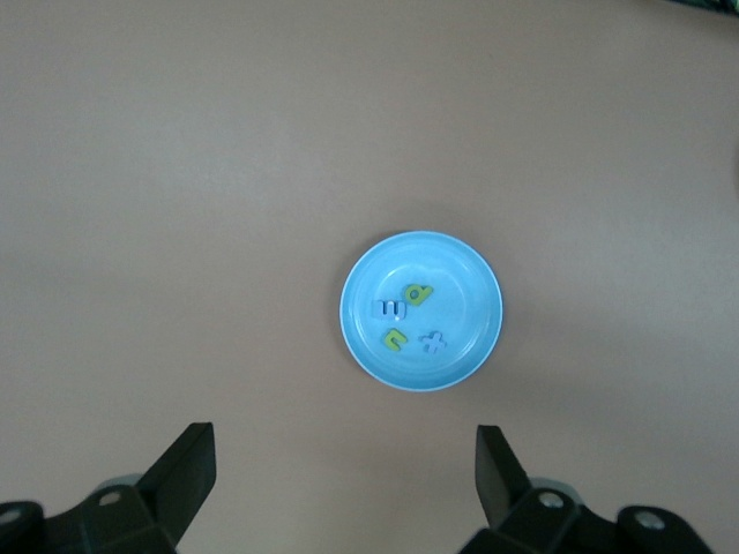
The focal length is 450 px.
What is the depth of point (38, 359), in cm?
58.9
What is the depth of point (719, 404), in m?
0.589
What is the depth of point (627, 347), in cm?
58.2
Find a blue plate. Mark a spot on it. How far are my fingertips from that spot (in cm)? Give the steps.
Where the fingertips would meet: pixel (345, 451), depth: about 16.4 cm
Blue plate: pixel (422, 302), depth: about 57.2 cm
Ahead = object depth - fingertip depth = 57.2 - 16.4 = 40.8 cm
Right of the fingertips: about 7.3 cm
Down from the fingertips: about -3.5 cm
Total distance = sqrt(ahead^2 + right^2 + down^2) = sqrt(40.8^2 + 7.3^2 + (-3.5)^2) = 41.6 cm
